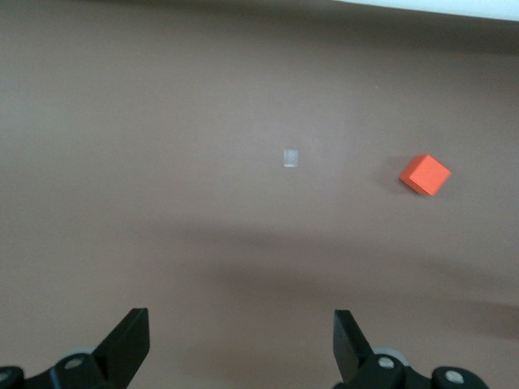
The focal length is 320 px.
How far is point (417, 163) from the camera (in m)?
0.524
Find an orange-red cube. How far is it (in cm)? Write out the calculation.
Position in the image: (424, 174)
Opposite edges: (409, 163), (440, 186)
Span in the image = √((440 − 409)² + (186 − 163)²) = 39 px
Real span ≈ 6.3 cm
Distance = focal length × real span / span in the image = 320 × 6.3 / 39 = 51.7 cm
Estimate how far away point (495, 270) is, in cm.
56.0
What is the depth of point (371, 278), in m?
0.575
